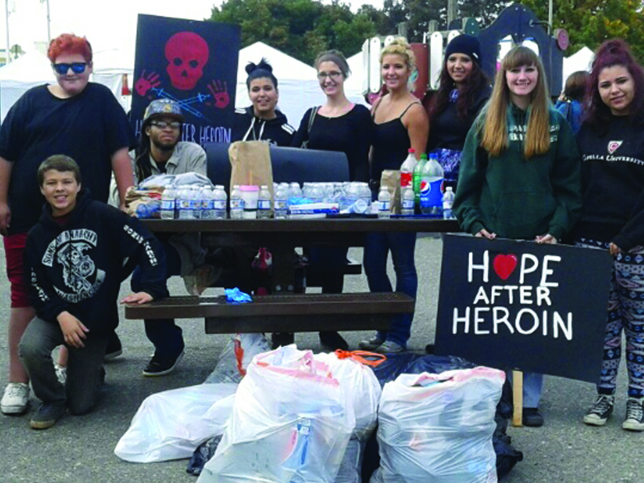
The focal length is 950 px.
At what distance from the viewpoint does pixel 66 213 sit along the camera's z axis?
4608mm

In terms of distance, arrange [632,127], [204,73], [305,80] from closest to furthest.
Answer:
[632,127] < [204,73] < [305,80]

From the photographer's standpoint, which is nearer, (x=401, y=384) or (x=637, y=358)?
(x=401, y=384)

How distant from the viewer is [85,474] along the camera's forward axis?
4.01 metres

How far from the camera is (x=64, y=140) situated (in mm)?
4796

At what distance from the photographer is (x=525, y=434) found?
4595mm

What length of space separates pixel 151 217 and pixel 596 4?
35475 mm

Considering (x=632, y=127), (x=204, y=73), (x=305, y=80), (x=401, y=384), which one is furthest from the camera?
(x=305, y=80)

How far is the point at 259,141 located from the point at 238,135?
3.46ft

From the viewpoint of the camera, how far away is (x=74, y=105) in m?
4.83

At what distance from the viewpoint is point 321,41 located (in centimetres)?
5263

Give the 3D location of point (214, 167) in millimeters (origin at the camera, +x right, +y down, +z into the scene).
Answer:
(-631, -433, 5512)

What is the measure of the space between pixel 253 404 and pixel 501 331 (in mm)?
1725

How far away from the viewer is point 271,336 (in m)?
5.37

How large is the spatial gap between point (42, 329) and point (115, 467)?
90 cm

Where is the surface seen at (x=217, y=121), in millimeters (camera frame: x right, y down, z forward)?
(-696, -802, 6289)

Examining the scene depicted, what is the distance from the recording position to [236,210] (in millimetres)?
4845

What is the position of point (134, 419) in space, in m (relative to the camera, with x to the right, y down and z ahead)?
(-0.88, 0.83, 4.40)

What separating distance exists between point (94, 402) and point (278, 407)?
1.80 m

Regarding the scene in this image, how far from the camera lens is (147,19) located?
5.98 metres

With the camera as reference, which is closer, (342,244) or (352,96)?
(342,244)

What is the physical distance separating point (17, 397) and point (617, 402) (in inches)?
125

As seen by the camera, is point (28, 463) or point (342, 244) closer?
point (28, 463)
